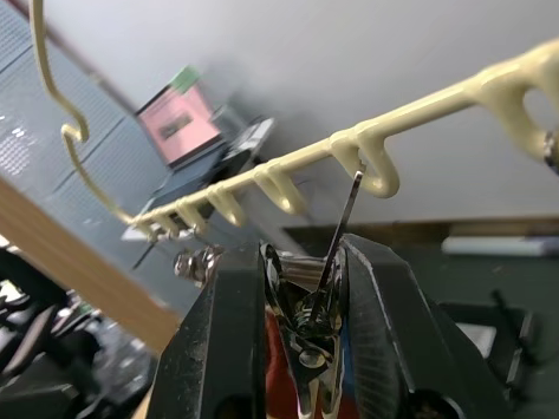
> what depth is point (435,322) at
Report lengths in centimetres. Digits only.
7.0
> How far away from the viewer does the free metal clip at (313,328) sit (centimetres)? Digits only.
10.1
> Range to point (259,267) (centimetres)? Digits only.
8.4
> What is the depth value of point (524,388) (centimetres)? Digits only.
88.0
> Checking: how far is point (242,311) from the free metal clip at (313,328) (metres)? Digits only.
0.033
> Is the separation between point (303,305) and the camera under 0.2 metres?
Yes
